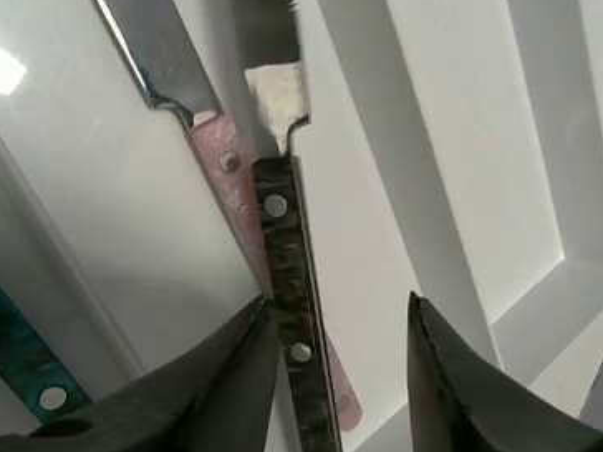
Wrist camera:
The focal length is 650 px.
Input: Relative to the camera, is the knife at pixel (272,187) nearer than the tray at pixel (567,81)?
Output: yep
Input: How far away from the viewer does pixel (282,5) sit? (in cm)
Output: about 17 centimeters
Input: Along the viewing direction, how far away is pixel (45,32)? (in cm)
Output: about 16 centimeters
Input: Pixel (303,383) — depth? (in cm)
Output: about 18 centimeters
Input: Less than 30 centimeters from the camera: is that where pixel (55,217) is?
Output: yep
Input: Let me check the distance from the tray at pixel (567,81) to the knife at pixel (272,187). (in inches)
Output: about 5 inches
